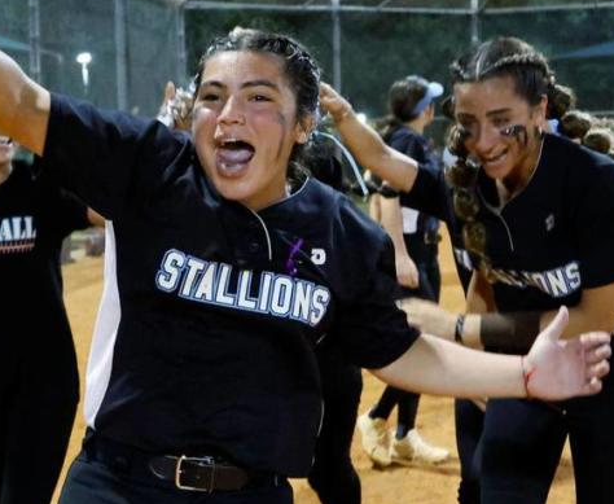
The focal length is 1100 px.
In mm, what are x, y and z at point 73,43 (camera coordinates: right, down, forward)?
(-3228, -2887, 14890)

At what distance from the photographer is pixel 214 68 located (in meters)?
2.44

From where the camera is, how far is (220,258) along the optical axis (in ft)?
7.63

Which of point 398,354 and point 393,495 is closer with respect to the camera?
point 398,354

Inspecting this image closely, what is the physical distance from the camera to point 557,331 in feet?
8.96

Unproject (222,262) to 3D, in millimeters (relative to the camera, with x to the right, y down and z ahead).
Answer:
(-180, 22, 2322)

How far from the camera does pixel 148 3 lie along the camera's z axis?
18.1 metres

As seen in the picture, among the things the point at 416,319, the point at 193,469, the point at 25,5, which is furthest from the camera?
the point at 25,5

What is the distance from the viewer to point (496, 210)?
3.46 metres

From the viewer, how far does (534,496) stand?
133 inches

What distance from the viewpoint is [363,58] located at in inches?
875

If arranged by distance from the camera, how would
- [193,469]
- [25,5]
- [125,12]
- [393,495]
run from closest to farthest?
[193,469], [393,495], [25,5], [125,12]

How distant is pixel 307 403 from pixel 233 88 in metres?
0.71

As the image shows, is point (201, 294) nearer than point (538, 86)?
Yes

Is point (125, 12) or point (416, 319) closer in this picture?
point (416, 319)

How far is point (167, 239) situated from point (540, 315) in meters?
1.52

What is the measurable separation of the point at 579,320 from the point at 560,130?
3.14 feet

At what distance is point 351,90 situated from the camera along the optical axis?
868 inches

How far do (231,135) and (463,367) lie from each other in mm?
831

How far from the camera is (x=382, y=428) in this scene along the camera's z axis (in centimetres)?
660

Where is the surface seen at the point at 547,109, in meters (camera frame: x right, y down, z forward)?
(0.79, -0.47, 3.70)

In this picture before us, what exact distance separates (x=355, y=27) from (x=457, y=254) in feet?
61.2
